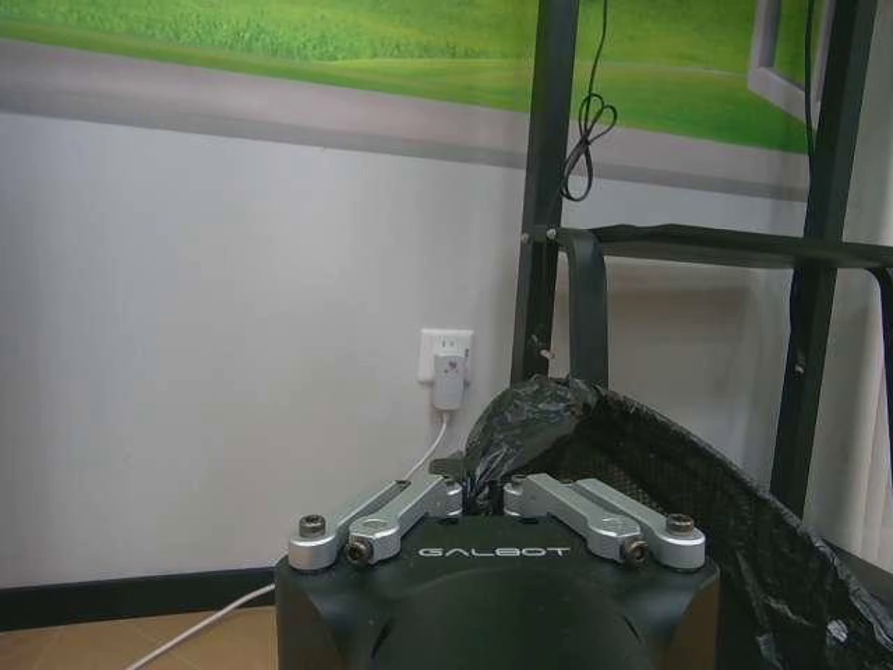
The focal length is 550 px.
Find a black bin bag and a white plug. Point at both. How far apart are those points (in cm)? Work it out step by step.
Black bin bag: pixel (796, 610), depth: about 26.6 cm
White plug: pixel (448, 391), depth: about 84.4 cm
Offset in the image plane: about 17.8 cm
Depth offset = 84.4 - 26.6 = 57.8 cm
Straight-line distance = sqrt(offset in the image plane^2 + depth offset^2) = sqrt(17.8^2 + 57.8^2) = 60.5 cm
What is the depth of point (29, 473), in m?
0.74
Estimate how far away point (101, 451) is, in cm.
76.2
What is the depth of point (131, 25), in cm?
70.1
